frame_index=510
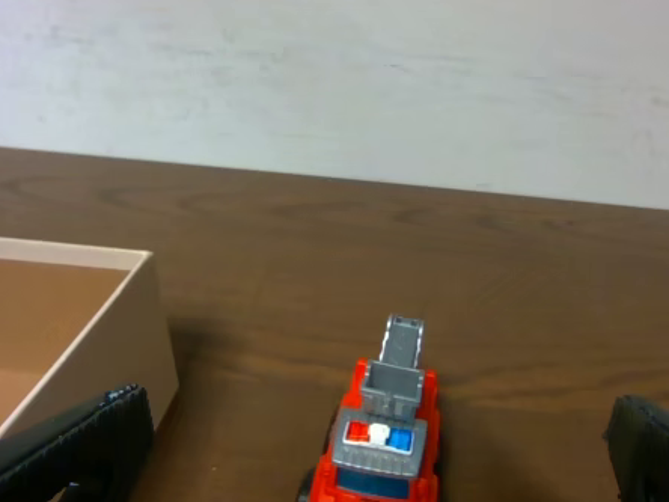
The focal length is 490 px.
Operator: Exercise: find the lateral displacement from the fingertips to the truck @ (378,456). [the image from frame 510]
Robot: 0.1 cm to the right
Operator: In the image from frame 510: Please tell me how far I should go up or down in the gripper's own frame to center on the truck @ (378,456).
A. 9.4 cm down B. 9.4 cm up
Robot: A.
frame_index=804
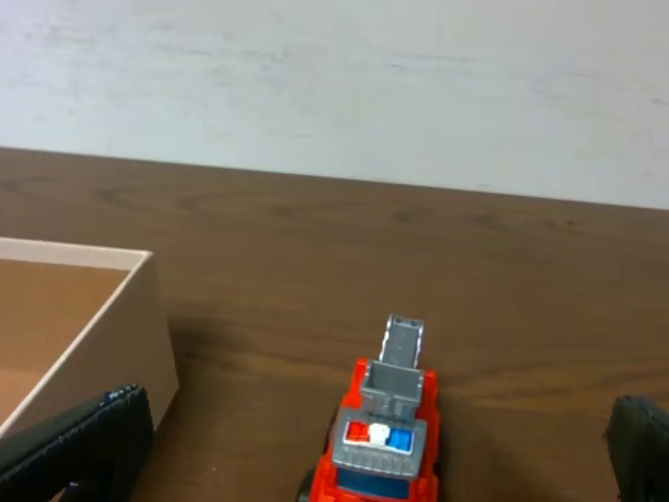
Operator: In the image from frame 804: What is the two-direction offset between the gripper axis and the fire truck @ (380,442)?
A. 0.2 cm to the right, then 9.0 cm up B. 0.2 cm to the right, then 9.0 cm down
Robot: B.
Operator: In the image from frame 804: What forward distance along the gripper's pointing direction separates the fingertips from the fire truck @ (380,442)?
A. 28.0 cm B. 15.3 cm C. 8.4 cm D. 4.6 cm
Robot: C.
